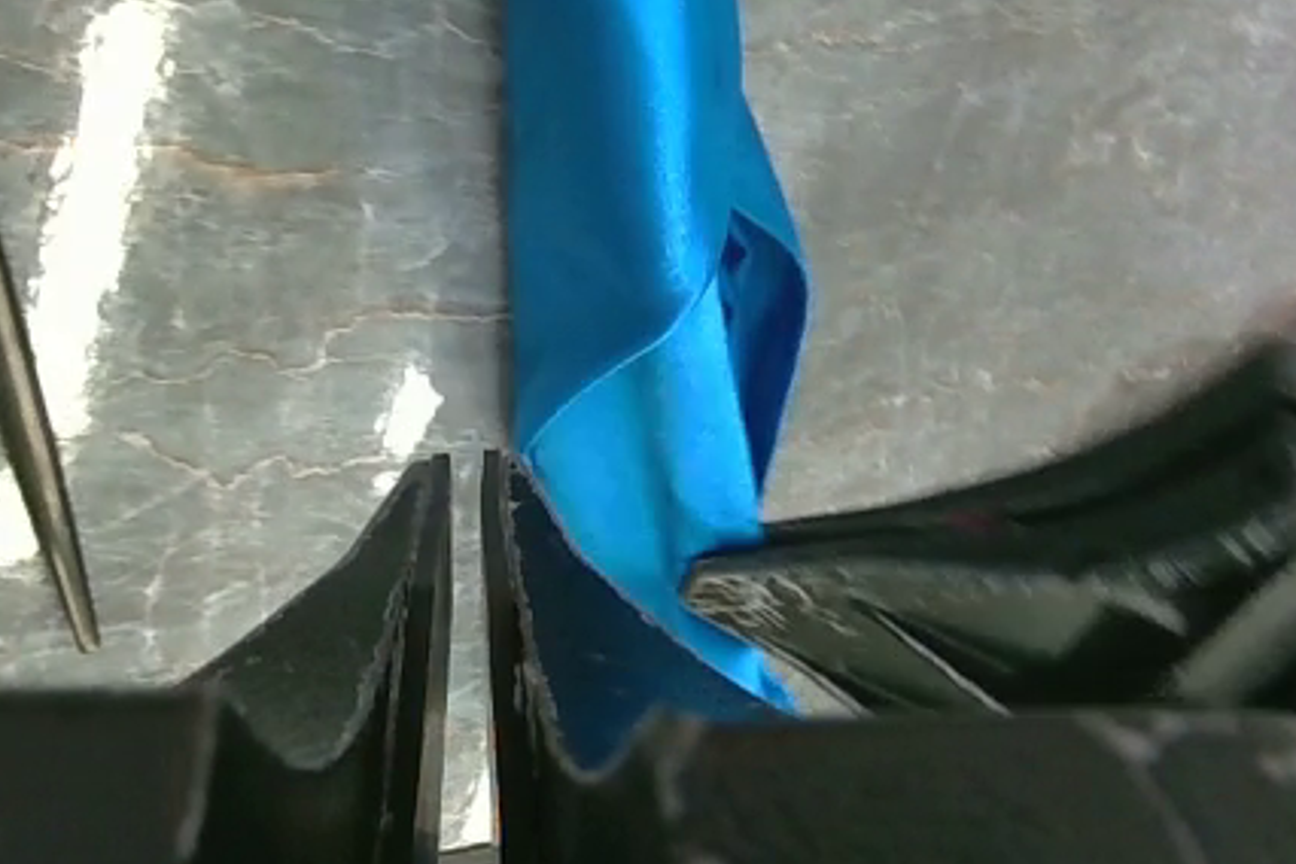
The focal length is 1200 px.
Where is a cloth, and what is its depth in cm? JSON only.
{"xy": [652, 238], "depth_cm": 20.9}
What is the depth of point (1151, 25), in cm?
37.0
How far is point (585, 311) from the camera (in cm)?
23.1
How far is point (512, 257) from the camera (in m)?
0.262
